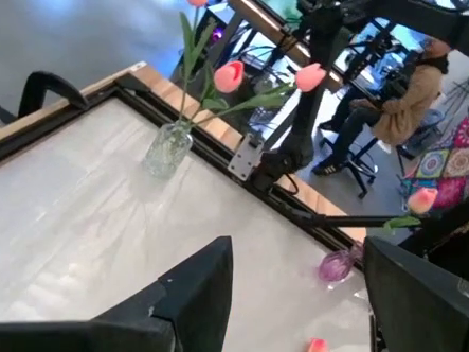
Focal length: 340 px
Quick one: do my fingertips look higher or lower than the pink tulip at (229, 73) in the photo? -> Lower.
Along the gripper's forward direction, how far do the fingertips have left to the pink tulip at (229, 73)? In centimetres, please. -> 32.8 cm.
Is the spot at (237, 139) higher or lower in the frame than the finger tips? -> Higher.
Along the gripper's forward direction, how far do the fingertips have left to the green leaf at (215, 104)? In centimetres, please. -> 38.6 cm.
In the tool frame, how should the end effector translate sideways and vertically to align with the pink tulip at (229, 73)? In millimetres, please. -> Left 56 mm and up 51 mm.
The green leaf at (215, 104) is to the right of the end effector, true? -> No.
